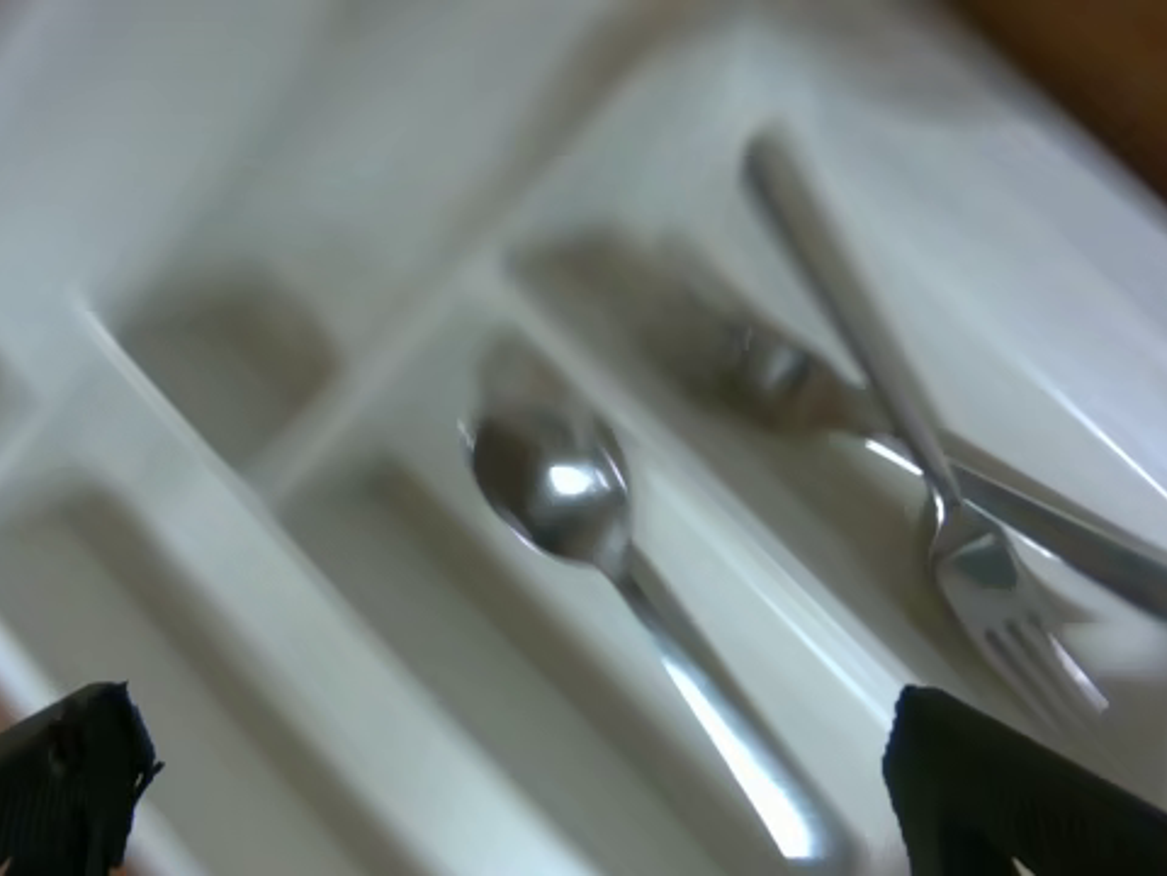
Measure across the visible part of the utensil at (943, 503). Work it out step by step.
Actual size: about 19.2 cm
Opposite edges: (746, 151), (1071, 731)
Apparent size = sqrt((1071 - 746)^2 + (731 - 151)^2) = 665 px
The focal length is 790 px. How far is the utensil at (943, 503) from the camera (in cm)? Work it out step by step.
Distance = focal length * actual size / apparent size = 790 * 19.2 / 665 = 22.8 cm
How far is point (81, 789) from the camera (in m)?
0.082
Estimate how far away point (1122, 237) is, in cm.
18.0
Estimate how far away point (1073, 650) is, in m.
0.227
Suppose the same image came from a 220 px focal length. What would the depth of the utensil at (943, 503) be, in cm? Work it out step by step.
Distance = focal length * actual size / apparent size = 220 * 19.2 / 665 = 6.4 cm
